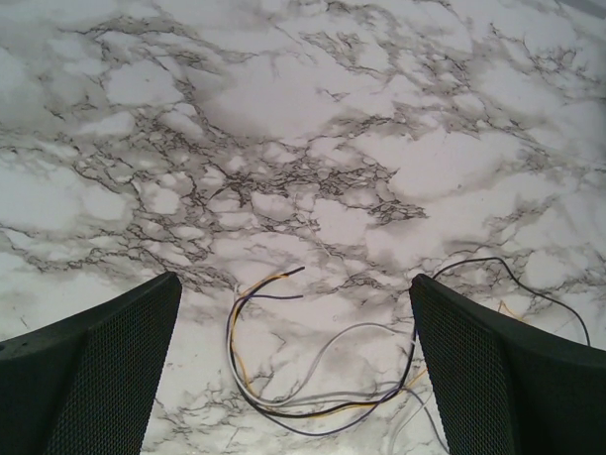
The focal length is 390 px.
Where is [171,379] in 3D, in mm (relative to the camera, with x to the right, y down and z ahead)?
(-101, 117, 296)

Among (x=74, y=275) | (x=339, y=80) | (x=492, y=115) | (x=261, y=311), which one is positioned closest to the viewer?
(x=74, y=275)

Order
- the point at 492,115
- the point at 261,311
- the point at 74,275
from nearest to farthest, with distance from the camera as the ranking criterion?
the point at 74,275 < the point at 261,311 < the point at 492,115

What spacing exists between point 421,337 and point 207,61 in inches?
11.79

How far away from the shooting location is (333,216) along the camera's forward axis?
0.36 meters

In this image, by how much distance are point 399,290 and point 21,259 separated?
0.32 m

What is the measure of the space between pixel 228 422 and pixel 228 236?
0.491 ft

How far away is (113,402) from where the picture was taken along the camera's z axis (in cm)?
9.6

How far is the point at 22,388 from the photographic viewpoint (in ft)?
0.21

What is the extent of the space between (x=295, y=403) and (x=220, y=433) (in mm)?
65

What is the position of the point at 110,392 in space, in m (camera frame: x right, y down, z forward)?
(-0.048, 0.041, 0.095)

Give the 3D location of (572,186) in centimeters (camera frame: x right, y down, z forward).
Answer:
(33.7, -5.1, 48.3)

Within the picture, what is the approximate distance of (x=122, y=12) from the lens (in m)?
0.32

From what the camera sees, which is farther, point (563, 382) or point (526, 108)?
point (526, 108)

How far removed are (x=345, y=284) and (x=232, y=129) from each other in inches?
6.76

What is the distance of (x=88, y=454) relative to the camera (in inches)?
3.34

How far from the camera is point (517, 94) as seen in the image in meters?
0.47

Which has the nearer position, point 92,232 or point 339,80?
point 92,232

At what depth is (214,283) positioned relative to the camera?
1.038 feet

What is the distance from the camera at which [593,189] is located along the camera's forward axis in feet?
1.63

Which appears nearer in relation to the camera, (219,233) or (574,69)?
(219,233)

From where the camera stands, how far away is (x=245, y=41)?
353mm

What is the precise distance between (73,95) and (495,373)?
1.097ft
